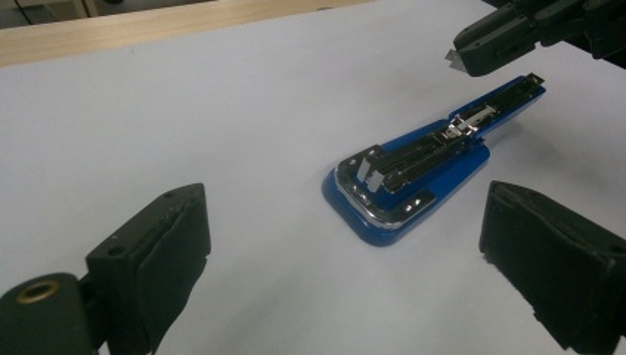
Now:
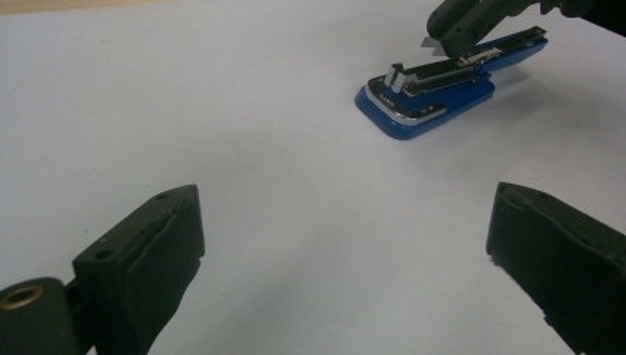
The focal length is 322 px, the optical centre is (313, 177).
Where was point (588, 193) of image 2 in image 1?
hidden
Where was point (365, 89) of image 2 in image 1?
[334, 177]
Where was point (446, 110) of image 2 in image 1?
[436, 199]
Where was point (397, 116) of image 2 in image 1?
[373, 217]
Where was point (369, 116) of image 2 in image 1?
[340, 213]
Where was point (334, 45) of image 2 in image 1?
[298, 102]
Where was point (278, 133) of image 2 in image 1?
[219, 257]
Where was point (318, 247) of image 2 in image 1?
out of view
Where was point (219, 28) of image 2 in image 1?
[153, 90]
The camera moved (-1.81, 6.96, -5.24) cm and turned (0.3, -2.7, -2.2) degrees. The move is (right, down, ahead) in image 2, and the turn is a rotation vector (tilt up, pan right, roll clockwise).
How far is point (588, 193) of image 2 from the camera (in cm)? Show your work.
Same point in image 1: hidden, so can't triangulate
Depth by eye ~ 23.1 cm
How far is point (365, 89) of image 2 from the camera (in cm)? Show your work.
Same point in image 1: (334, 177)
Lens distortion: small
Without the rotation = (334, 177) rotated by (-0.3, 2.7, 2.2) degrees = (349, 180)
Parallax in y = 180 - 89 = 91 px
Pixels from centre = 180 - 177 = 3 px
Depth = (focal length * move down - pixels from centre * move ahead) / parallax = (322 * 6.96 - 3 * (-5.24)) / 91 = (2241.12 - (-15.72)) / 91 = 2256.84 / 91 = 24.8 cm
